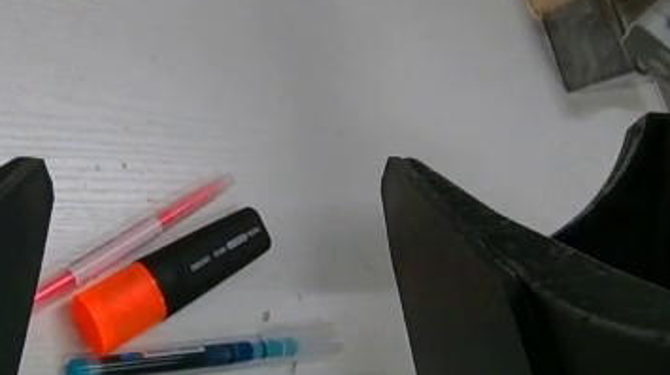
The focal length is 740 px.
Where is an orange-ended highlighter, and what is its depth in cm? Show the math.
Position in the image: (159, 283)
Opposite edges: (156, 251), (186, 303)
Size in pixels = sqrt((186 - 156)^2 + (303 - 251)^2) = 60 px
Real size ≈ 2.5 cm
Depth = focal length * real size / size in pixels = 740 * 2.5 / 60 = 30.8 cm
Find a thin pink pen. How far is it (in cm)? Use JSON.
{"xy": [117, 249], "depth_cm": 30.6}
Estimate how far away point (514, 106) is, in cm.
56.2
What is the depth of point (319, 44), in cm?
44.9
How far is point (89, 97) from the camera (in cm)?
33.5
